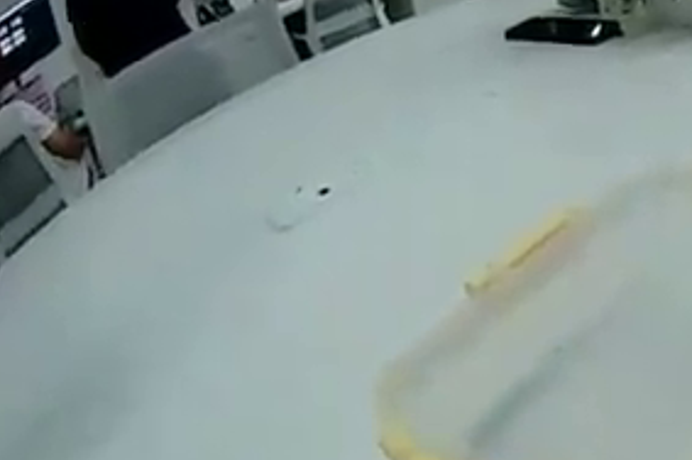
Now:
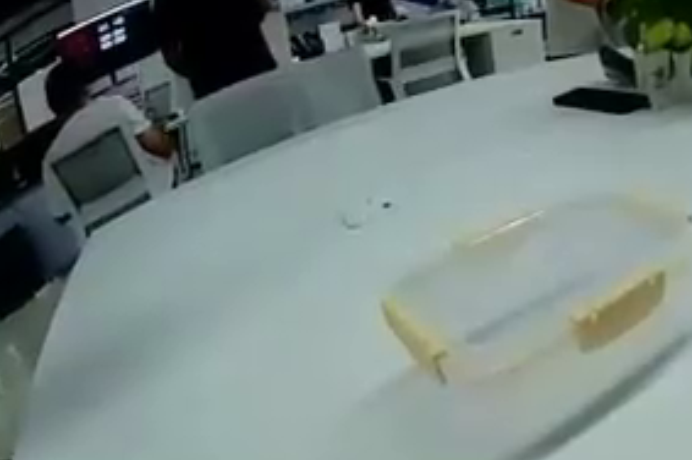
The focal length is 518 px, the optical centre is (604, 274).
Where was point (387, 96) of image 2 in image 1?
[304, 53]
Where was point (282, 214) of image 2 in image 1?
[194, 218]
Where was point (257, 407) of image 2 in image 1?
out of view
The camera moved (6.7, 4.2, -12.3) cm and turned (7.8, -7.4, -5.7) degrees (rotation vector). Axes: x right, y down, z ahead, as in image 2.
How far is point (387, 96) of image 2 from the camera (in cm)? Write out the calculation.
In image 1: (304, 53)
Lens distortion: too large to triangulate
Estimated depth ≈ 293.3 cm
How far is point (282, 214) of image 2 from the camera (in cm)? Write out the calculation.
In image 1: (194, 218)
Lens distortion: too large to triangulate
Estimated depth ≈ 56.3 cm
